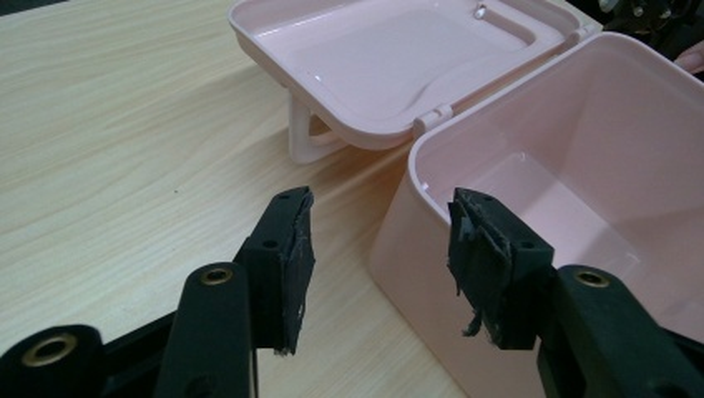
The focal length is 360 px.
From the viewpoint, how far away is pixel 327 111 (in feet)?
0.630

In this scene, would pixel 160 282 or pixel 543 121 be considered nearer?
pixel 160 282

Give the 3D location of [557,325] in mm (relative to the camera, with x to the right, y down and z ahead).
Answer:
(41, 25, 71)

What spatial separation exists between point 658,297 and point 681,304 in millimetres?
16

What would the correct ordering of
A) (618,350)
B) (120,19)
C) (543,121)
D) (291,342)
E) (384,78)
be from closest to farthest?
(618,350) < (291,342) < (384,78) < (543,121) < (120,19)

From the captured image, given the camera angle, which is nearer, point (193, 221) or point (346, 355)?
point (346, 355)

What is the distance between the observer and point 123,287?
0.234 metres

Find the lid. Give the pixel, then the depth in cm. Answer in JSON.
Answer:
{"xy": [399, 57], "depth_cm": 24.9}

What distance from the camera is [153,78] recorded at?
1.069 ft

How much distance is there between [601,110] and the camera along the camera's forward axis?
271mm

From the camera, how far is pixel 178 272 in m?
0.244

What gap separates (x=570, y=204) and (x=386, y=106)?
209mm

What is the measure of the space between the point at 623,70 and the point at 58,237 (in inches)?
16.06

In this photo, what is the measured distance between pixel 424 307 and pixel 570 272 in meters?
0.156

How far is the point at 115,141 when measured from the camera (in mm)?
287

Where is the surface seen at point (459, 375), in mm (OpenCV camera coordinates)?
(69, 112, 225)

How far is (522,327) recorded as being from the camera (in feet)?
0.257

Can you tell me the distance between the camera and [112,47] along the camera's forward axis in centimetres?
33.7
